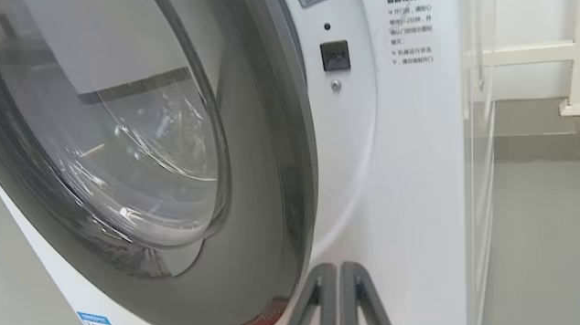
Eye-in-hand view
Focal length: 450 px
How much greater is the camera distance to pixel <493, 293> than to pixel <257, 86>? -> My estimate is 0.470 meters.
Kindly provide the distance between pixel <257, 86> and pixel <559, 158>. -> Approximately 1.071 meters.
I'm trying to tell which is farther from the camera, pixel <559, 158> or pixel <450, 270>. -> Pixel <559, 158>.
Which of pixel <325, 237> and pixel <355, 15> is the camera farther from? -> Pixel <325, 237> is further away.
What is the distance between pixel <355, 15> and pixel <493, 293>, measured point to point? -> ~0.576 meters
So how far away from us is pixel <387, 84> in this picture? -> I'd say 0.352 meters.
